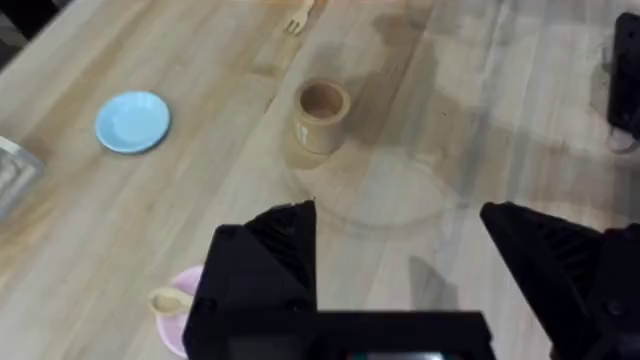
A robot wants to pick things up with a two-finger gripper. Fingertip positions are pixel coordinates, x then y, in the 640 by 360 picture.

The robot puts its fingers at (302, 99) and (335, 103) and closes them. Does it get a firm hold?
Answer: No

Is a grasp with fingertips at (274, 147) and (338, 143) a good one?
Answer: No

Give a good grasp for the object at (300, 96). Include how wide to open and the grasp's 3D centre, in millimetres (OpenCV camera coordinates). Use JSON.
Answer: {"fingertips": [[284, 115], [356, 120]], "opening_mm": 78, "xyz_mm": [3, -71, 392]}

